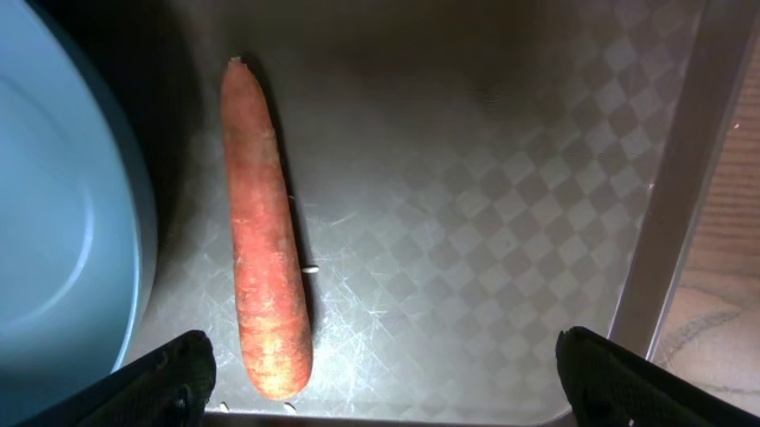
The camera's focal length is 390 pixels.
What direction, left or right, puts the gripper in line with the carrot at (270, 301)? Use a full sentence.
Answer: To line up with the carrot at (270, 301), the gripper must shift left.
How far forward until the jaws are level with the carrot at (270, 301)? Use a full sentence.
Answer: The fingertips would come level with the carrot at (270, 301) after a forward move of 0.047 m.
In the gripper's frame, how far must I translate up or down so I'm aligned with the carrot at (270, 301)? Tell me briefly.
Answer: It's 0.023 m down.
